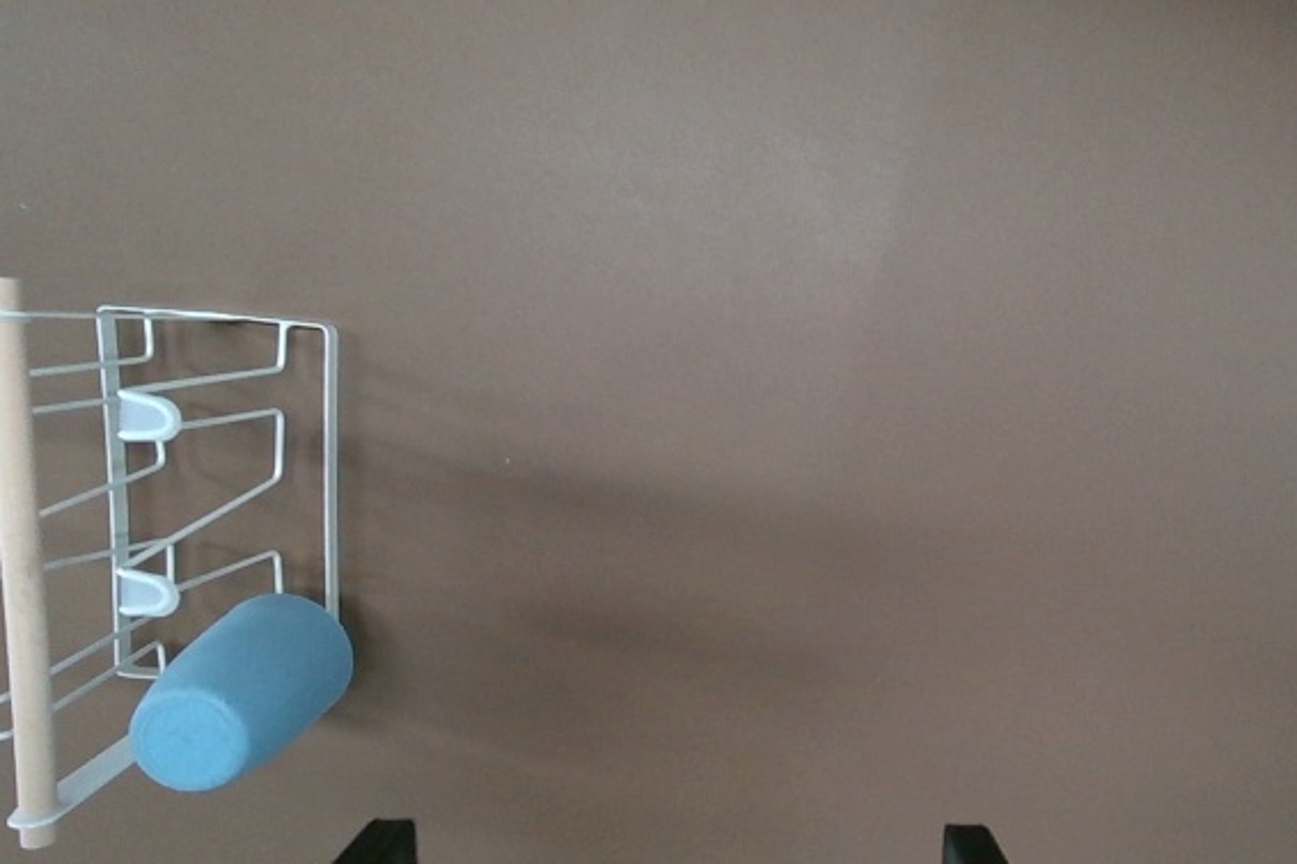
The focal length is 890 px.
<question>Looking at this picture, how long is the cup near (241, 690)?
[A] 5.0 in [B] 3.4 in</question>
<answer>A</answer>
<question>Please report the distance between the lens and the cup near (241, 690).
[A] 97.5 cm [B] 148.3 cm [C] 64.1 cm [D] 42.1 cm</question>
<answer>D</answer>
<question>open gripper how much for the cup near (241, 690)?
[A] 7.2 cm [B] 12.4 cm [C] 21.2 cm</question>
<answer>A</answer>
